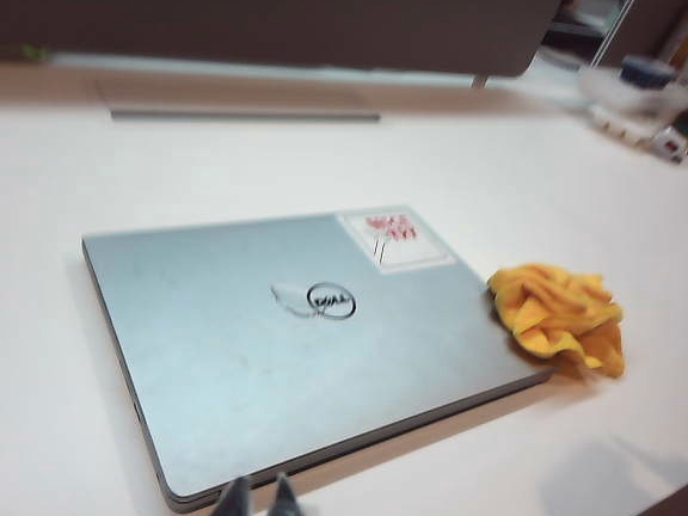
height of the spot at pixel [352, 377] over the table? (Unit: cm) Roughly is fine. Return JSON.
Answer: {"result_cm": 2}
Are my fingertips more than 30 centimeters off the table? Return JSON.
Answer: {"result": false}
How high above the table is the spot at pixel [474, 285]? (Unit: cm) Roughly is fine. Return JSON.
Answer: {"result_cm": 2}
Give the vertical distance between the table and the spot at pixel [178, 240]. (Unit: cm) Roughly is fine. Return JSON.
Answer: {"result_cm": 2}
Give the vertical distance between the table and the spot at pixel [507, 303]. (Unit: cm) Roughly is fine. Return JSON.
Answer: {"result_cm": 3}
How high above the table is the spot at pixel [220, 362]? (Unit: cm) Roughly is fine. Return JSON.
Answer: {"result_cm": 2}
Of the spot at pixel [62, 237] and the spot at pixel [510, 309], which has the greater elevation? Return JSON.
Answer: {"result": "spot at pixel [510, 309]"}
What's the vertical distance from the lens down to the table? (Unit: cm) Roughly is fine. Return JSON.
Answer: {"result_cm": 29}
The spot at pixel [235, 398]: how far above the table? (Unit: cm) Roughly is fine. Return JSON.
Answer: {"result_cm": 2}
